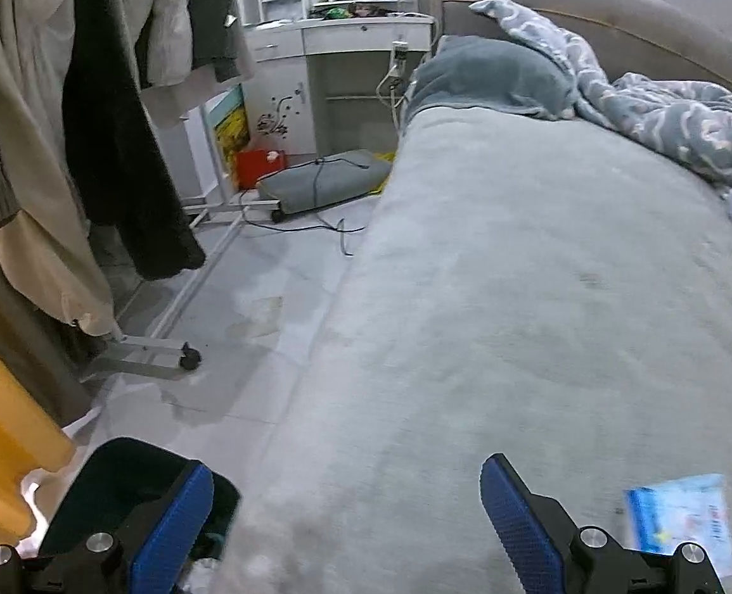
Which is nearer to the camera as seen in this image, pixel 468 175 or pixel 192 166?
pixel 468 175

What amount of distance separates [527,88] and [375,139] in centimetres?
104.7

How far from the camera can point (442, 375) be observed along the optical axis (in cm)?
21.0

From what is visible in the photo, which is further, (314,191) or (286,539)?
(314,191)

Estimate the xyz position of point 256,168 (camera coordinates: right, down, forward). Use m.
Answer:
(-0.428, -0.528, 1.472)

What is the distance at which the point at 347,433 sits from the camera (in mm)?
190

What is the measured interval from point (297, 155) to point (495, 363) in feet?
5.109

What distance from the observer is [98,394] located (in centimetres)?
73.7

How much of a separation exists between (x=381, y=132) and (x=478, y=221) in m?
1.531

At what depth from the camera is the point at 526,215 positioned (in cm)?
35.5

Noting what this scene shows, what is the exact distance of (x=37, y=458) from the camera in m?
0.515

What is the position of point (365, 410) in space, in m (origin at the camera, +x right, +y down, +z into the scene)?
(0.000, 0.060, 0.200)

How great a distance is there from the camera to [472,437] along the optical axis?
0.176 metres

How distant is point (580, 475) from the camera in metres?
0.153

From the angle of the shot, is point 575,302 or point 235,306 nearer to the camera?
point 575,302

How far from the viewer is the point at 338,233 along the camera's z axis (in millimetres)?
1191

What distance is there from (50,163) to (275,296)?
0.663m
